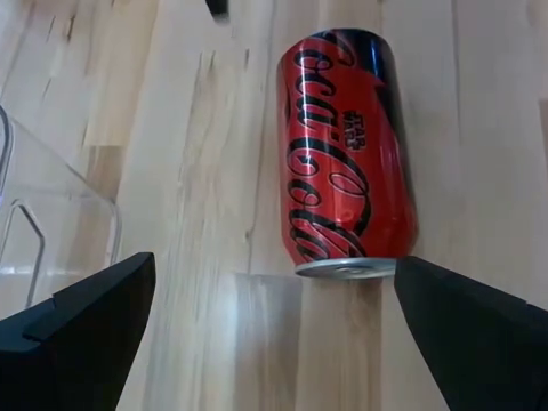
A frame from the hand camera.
The can is approximately 0.057 m in width.
The can appears at a camera distance of 0.163 m.
